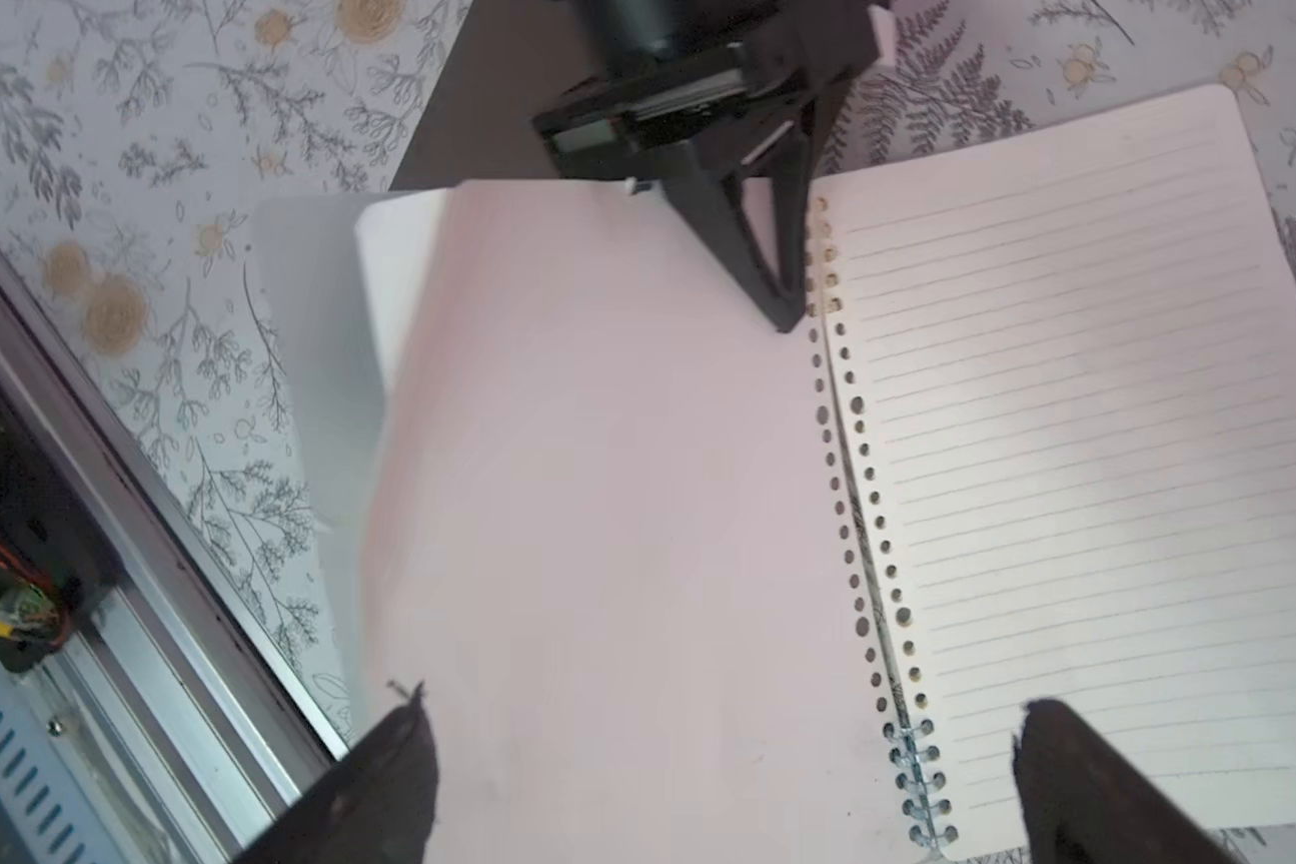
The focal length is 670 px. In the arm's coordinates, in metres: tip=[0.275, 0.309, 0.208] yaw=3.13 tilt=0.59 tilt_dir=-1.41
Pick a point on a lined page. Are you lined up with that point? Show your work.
Lined page: at (1106, 443)
Going straight down, the gripper lands at: (777, 547)
Offset right in the image ≈ 0.135 m
Offset up in the image ≈ 0.043 m
Image right, in the arm's axes = (cos(yaw), sin(yaw)) = (cos(3.13), sin(3.13)) = (-1.000, 0.012)
Image up, in the arm's axes = (-sin(yaw), cos(yaw)) = (-0.012, -1.000)
Move = offset right * image right + offset up * image up = 0.135 * (-1.000, 0.012) + 0.043 * (-0.012, -1.000) = (-0.136, -0.041) m
Goal = tip + move = (0.275, 0.309) + (-0.136, -0.041) = (0.139, 0.268) m
Distance to move = sqrt((-0.136)^2 + (-0.041)^2) = 0.142 m
Lined up (within 0.02 m)? 0.142 >= 0.02, so no
